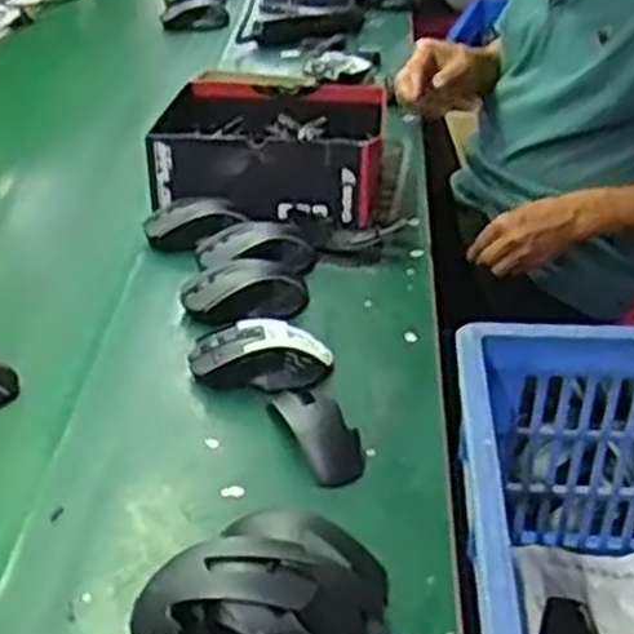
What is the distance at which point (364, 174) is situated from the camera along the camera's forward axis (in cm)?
107.8

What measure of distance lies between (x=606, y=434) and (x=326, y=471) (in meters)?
0.255

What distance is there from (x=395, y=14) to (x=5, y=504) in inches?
51.67

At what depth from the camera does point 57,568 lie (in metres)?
0.642

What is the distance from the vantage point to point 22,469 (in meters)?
0.740

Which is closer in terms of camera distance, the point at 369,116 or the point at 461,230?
the point at 369,116

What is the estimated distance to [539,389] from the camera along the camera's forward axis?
0.805m

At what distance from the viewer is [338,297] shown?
0.952 m

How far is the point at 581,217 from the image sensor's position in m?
1.240

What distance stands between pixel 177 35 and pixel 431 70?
67.7 cm

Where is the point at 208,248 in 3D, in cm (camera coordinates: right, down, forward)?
(-10.7, -6.5, 99.5)

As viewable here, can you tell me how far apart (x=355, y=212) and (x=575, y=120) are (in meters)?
0.401

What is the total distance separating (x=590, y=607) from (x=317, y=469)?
25.8cm

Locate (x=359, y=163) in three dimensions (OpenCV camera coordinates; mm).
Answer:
(43, -155, 1067)

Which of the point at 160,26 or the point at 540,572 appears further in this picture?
the point at 160,26

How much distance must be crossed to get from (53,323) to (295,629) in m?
0.490

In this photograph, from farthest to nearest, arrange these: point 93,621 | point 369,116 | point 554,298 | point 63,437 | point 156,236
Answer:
point 554,298 → point 369,116 → point 156,236 → point 63,437 → point 93,621

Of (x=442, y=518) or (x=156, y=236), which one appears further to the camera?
(x=156, y=236)

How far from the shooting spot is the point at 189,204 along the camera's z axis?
1047 mm

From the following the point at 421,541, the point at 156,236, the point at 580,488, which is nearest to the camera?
the point at 421,541

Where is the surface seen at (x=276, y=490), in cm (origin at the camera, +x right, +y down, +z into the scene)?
(-2.9, 12.6, 71.7)

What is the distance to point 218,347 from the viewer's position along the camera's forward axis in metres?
0.831

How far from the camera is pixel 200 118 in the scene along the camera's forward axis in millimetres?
1199
